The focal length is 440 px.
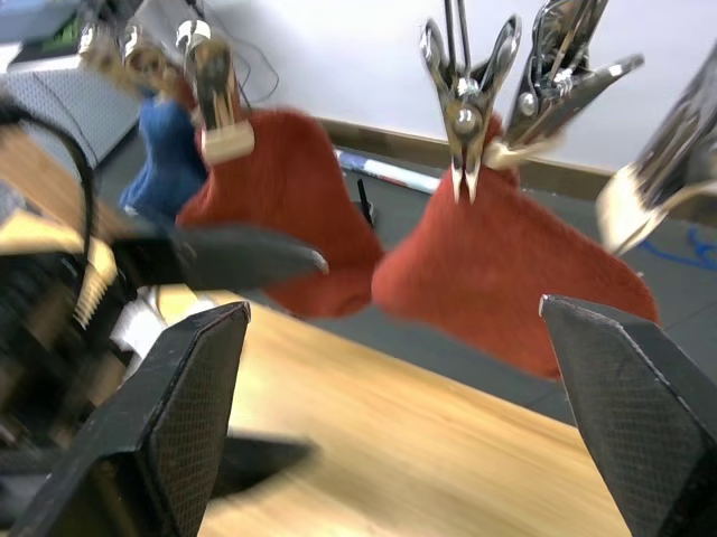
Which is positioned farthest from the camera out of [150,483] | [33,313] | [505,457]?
[505,457]

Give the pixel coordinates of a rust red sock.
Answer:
[303, 213]

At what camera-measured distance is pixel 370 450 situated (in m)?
0.282

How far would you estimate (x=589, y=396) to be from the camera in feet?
0.272

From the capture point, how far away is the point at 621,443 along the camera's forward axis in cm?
7.3

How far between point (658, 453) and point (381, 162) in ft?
3.927

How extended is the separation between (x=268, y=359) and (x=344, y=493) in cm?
10.9

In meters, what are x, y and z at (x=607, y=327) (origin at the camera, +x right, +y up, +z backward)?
(0.045, -0.011, -0.078)

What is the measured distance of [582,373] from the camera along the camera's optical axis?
0.282 ft

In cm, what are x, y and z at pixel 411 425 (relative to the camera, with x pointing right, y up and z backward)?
(3.4, -10.4, -28.3)

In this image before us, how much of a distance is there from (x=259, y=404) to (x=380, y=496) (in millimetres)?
104

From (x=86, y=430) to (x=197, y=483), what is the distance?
20 millimetres

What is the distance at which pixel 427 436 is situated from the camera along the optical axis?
0.910ft

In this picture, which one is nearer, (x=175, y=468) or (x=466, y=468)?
(x=175, y=468)

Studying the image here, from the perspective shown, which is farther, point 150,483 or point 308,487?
point 308,487

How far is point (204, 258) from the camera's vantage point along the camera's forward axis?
165 mm

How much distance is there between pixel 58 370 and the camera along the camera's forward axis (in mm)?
135

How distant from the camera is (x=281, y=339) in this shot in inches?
13.20
